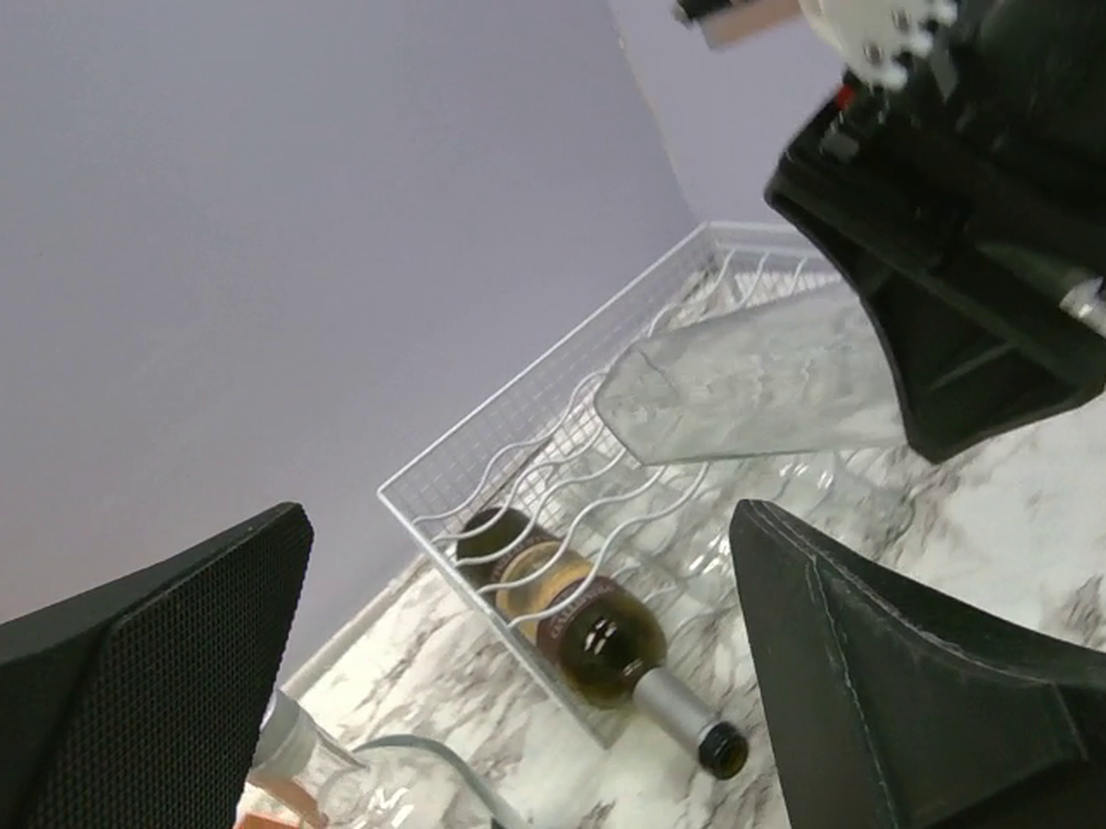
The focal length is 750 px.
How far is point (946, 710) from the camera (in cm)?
7.2
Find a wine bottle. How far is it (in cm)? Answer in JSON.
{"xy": [600, 639], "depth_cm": 46.6}
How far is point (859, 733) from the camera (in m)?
0.091
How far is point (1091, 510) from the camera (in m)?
0.449
